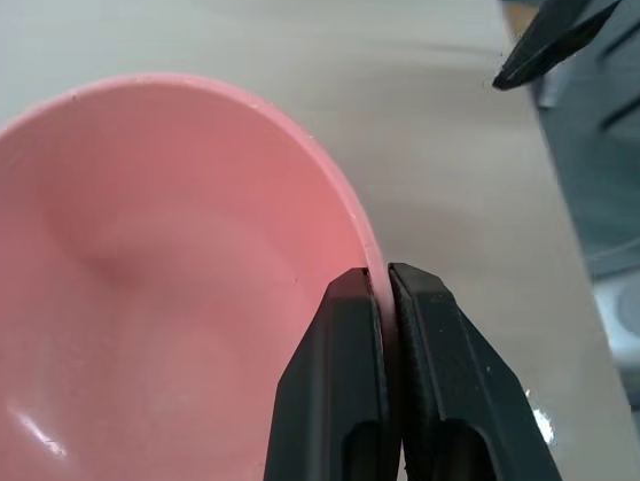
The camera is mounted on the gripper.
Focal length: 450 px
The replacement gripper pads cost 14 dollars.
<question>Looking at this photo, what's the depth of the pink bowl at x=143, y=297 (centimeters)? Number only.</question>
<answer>14.6</answer>
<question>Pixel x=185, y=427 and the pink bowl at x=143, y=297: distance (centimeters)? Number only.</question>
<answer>4.2</answer>
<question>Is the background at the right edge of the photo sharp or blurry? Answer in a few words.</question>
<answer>Blurry and out of focus.</answer>
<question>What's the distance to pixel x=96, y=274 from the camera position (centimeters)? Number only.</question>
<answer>14.6</answer>
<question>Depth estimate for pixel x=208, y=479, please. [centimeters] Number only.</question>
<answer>12.8</answer>
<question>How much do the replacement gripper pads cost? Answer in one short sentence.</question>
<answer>The replacement gripper pads cost 14 dollars.</answer>
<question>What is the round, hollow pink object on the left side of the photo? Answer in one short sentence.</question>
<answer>It is a pink bowl.</answer>
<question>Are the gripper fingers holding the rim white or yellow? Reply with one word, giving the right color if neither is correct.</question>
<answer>Black</answer>
